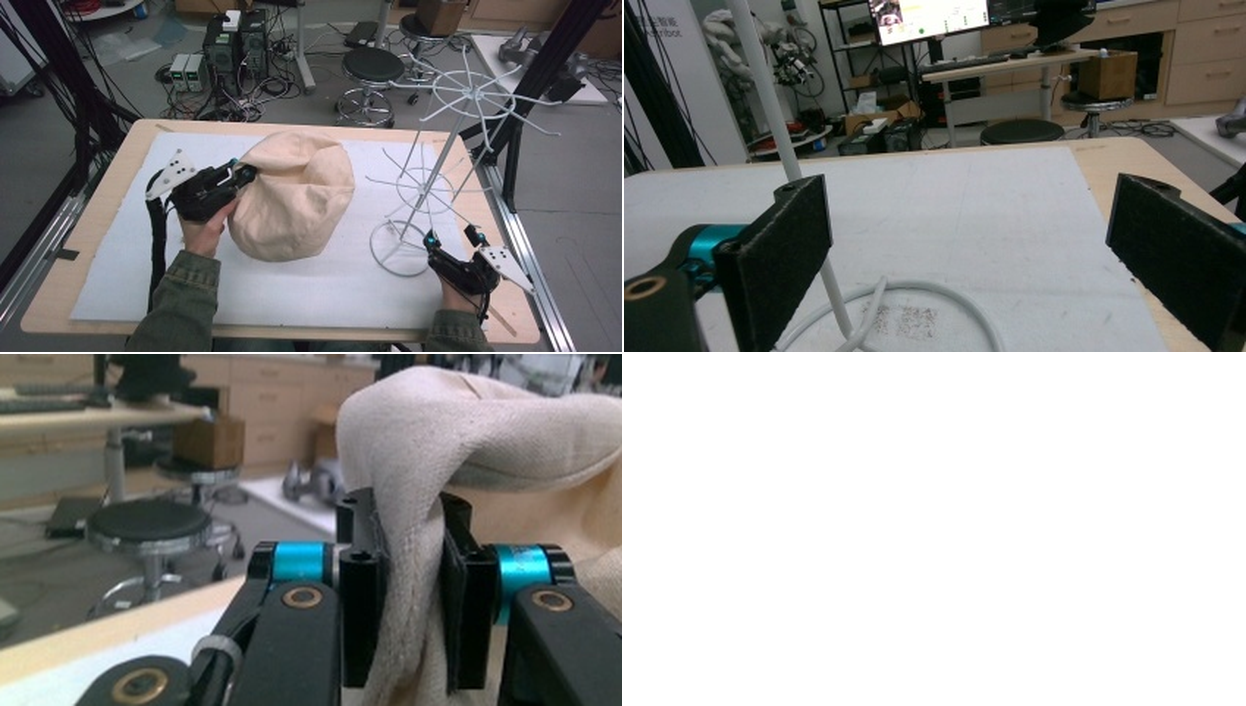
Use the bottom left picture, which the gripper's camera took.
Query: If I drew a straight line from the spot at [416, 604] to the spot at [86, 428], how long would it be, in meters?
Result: About 1.468 meters.
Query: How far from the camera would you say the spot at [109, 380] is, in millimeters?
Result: About 1866 millimeters.
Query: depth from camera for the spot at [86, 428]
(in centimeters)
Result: About 135.5 centimeters.
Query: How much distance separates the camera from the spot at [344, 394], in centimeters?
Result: About 337.3 centimeters.
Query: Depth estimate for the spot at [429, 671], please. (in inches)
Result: About 3.4 inches.
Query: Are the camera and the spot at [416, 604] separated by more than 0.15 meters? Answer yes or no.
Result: No.
